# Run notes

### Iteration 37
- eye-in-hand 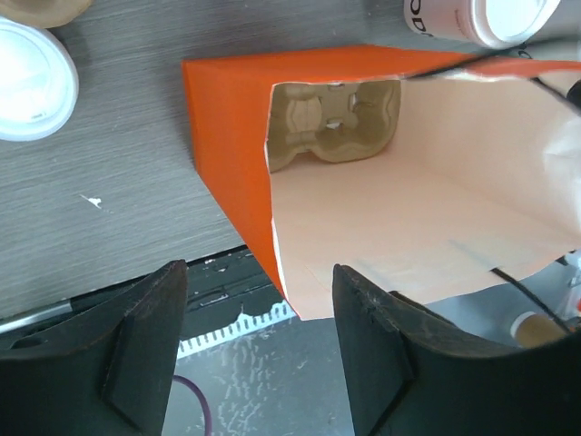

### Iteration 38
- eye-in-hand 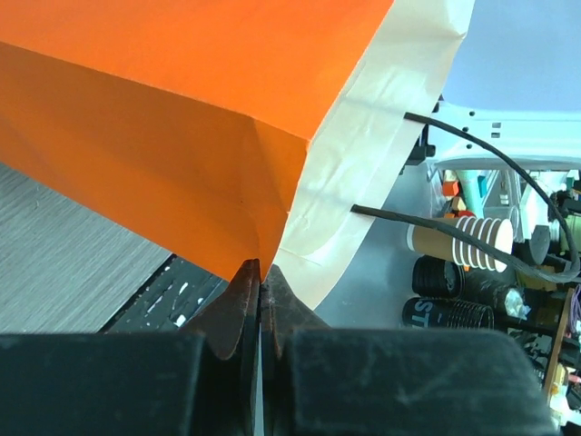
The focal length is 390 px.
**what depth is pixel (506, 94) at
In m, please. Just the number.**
0.69

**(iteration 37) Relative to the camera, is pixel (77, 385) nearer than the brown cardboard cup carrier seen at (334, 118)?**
yes

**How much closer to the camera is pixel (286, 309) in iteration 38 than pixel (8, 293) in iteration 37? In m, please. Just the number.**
0.29

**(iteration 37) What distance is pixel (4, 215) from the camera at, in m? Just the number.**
0.36

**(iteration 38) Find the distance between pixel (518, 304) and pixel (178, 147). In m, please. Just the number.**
3.70

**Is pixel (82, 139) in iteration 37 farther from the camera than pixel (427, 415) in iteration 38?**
yes

